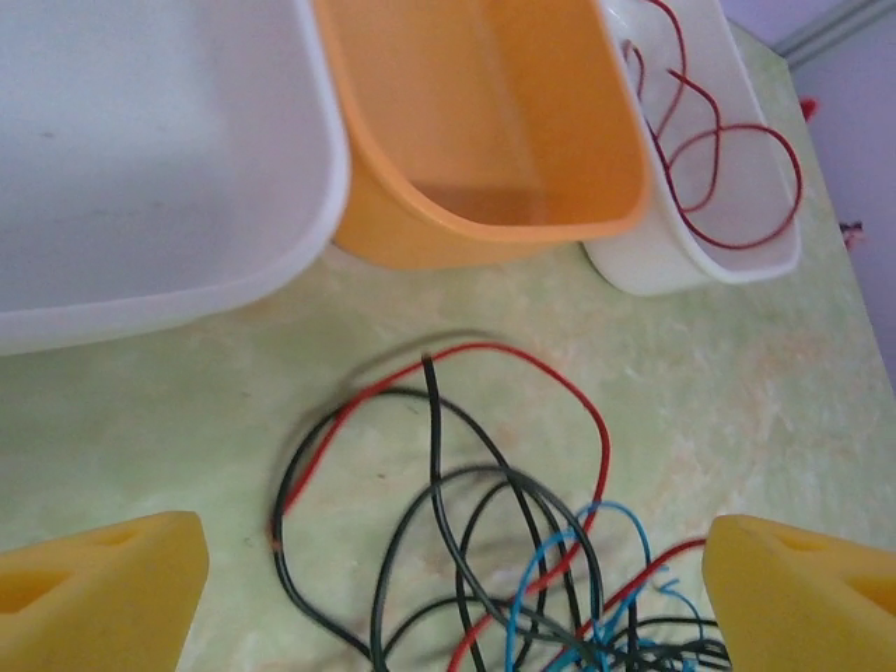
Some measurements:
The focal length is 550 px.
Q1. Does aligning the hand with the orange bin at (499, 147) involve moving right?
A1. yep

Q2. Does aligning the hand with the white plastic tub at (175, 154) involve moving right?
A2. nope

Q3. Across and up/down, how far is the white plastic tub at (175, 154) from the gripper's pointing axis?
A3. left 9.9 centimetres; up 3.5 centimetres

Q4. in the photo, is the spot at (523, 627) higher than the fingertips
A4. nope

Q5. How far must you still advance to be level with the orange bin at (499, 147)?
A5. approx. 23.6 centimetres

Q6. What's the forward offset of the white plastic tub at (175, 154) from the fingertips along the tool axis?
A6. approx. 12.7 centimetres

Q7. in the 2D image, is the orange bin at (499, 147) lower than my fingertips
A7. nope

